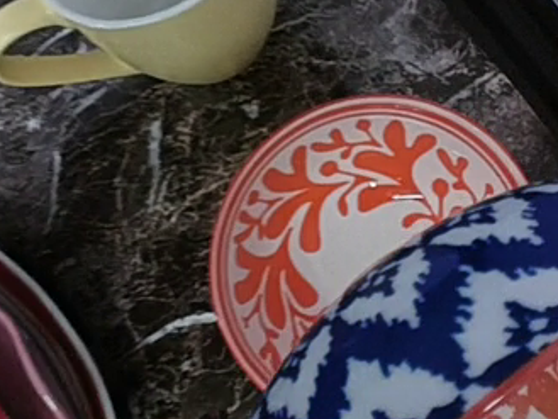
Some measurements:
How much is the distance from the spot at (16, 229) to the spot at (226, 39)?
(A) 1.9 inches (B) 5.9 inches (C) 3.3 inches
(B) 5.9 inches

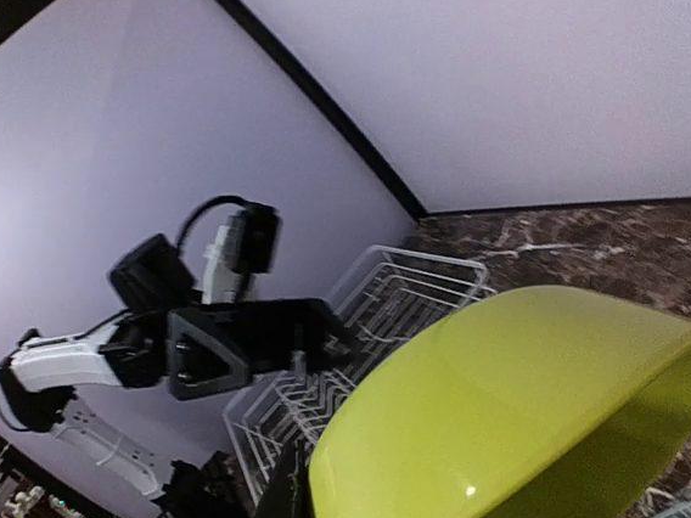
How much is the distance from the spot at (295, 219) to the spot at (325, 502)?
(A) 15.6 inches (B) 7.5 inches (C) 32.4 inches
(C) 32.4 inches

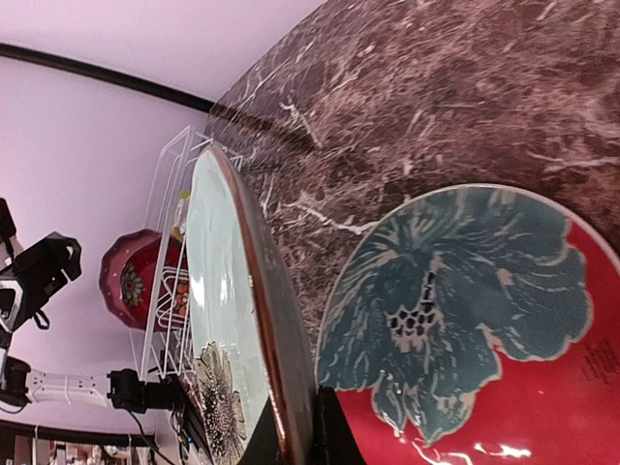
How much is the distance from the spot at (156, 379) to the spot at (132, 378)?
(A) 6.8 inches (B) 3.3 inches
(B) 3.3 inches

